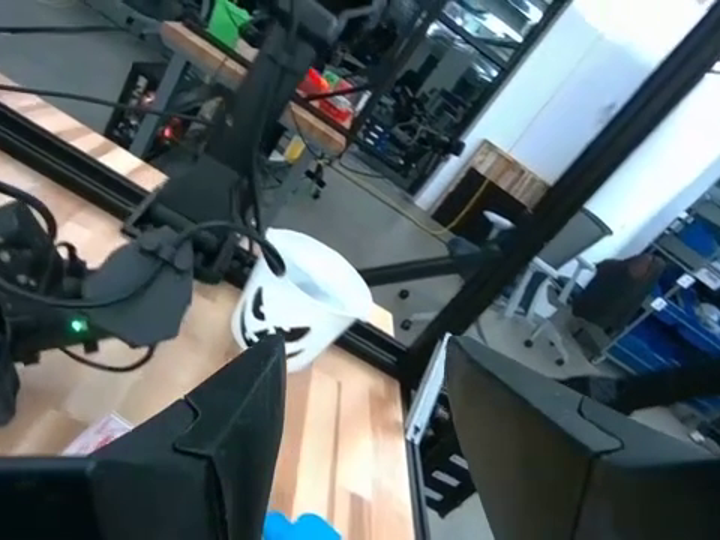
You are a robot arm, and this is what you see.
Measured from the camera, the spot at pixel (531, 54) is 441 cm away.
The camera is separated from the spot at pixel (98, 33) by 369 cm.
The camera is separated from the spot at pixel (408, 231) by 450 cm.
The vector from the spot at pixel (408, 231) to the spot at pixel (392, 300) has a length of 149 cm.
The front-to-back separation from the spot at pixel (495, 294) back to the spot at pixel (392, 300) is 248 cm.
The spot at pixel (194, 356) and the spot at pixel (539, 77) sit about 469 cm from each other.
